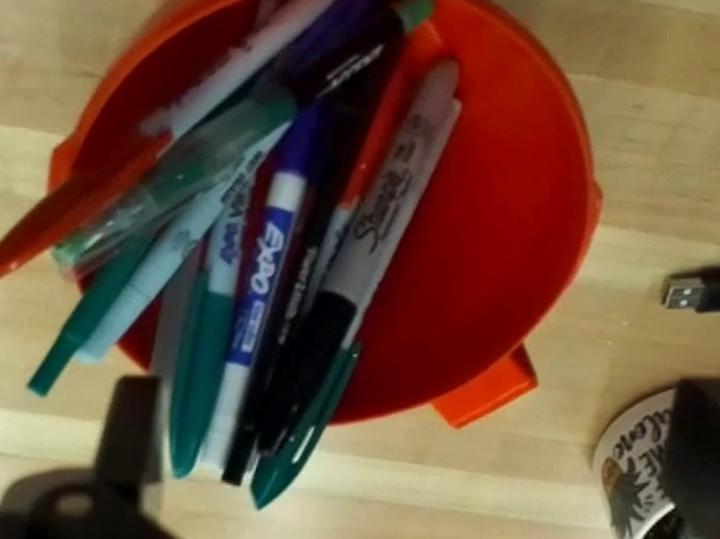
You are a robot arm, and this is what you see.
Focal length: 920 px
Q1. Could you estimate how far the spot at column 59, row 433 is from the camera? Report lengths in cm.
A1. approx. 38.2cm

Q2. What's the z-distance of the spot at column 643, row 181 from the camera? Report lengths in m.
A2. approx. 0.339m

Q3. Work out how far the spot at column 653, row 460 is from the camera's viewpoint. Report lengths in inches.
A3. approx. 14.8in

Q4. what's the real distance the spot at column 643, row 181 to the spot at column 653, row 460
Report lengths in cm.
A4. approx. 11.2cm

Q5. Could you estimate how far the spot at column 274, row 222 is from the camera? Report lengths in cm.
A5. approx. 27.9cm

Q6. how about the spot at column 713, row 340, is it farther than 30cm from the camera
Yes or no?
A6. yes

